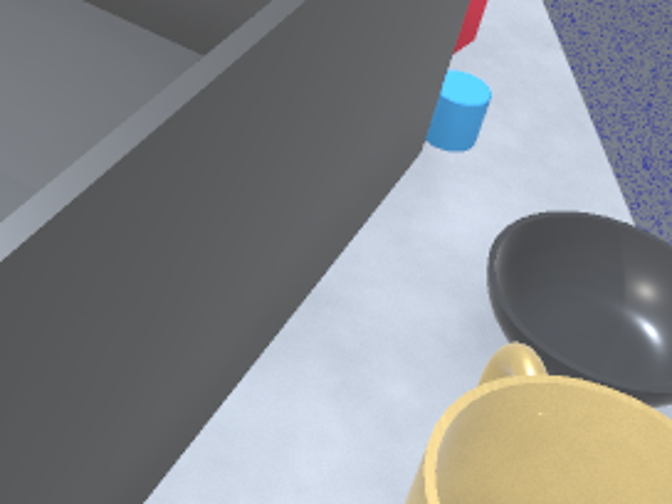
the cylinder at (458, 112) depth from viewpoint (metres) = 0.573
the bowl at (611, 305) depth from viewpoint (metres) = 0.524
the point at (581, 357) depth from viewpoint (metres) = 0.499
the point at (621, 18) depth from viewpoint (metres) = 2.460
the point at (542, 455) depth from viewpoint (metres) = 0.386
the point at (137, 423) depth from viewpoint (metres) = 0.362
